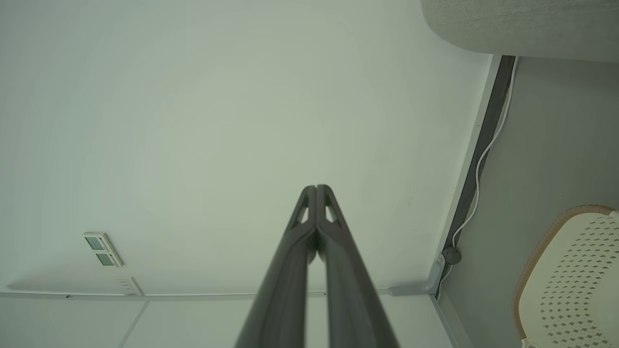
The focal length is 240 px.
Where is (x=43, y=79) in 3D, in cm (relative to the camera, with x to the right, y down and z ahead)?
(-64.5, -22.8, 54.3)

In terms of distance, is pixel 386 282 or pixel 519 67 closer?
pixel 519 67

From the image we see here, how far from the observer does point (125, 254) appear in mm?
803

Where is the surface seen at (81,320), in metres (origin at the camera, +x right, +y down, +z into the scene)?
(-0.827, 0.538, 0.816)

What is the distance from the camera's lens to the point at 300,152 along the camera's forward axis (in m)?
0.642

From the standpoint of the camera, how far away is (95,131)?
60.6cm

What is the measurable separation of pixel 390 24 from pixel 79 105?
76.9 centimetres

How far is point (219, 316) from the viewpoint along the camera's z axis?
83.2 cm

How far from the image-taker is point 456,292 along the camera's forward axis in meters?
0.807

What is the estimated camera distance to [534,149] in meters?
0.501

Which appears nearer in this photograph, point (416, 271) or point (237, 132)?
point (237, 132)

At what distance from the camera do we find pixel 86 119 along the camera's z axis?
591 mm

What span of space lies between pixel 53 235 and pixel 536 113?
141.2cm

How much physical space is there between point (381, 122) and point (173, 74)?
513 mm

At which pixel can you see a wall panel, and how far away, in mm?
[102,249], 793 mm

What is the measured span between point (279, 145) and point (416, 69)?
376 mm

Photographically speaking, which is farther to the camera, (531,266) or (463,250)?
(463,250)

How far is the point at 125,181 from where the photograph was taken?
2.208 feet
